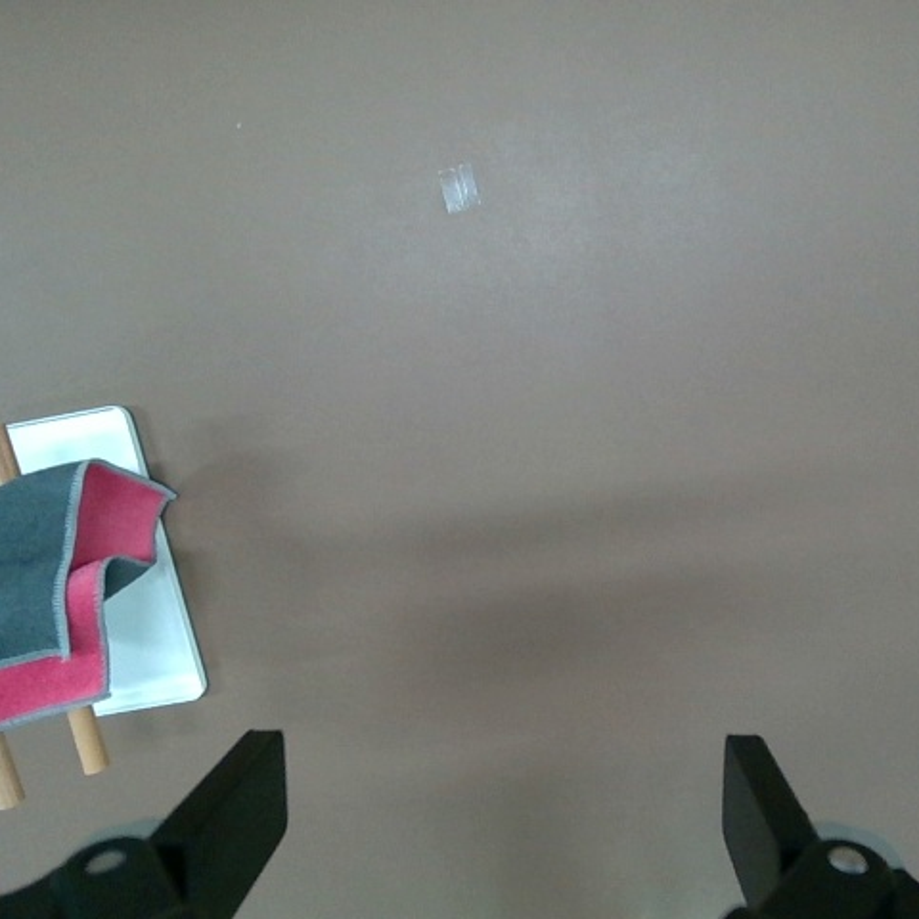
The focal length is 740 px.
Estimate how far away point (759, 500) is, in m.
0.568
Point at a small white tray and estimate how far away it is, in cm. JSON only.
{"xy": [152, 642], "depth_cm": 58.9}
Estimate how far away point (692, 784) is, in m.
0.611
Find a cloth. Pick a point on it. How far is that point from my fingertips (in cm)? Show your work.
Where the fingertips would meet: at (509, 748), depth ≈ 16.4 cm
Cloth: at (10, 680), depth ≈ 46.6 cm
Forward = object depth - fingertip depth = 46.6 - 16.4 = 30.2 cm
Right of the fingertips ≈ -33.5 cm
Down from the fingertips ≈ 7.3 cm
Distance = √(forward² + right² + down²) = √(30.2² + (-33.5)² + 7.3²) = 45.7 cm
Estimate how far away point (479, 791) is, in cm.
61.5
